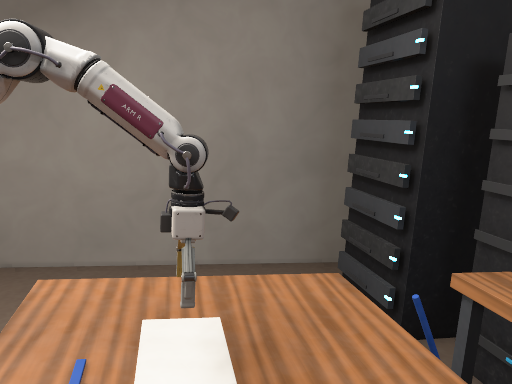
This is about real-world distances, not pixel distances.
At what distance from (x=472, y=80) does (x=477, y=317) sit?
1406 mm

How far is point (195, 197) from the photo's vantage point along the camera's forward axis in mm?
790

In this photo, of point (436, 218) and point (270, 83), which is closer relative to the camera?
point (436, 218)

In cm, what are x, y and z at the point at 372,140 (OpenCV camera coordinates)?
(74.1, -32.8, 267.6)

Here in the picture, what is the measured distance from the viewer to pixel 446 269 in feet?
8.031

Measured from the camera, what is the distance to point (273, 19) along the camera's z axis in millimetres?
3315

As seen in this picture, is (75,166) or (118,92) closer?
(118,92)

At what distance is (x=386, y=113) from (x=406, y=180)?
0.531 meters

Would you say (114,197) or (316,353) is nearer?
(316,353)

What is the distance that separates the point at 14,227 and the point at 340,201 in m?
2.624

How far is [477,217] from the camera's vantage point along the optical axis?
2.434 m

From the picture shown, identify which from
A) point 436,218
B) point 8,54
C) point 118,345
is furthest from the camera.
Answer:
point 436,218

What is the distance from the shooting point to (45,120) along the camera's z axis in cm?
306.6

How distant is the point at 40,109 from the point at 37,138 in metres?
0.211

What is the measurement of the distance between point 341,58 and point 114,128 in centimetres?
191.5

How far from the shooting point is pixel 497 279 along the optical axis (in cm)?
141.4

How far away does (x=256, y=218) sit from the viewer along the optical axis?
357.2 cm

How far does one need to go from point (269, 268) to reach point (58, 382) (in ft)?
9.408

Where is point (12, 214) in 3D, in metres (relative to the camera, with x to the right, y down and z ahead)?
(-1.809, 0.167, 3.125)

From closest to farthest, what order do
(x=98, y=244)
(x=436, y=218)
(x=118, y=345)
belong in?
(x=118, y=345)
(x=436, y=218)
(x=98, y=244)

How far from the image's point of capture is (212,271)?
11.113ft

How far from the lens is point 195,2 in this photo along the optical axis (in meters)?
3.161

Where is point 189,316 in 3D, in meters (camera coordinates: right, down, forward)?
(-0.159, 0.298, 1.006)
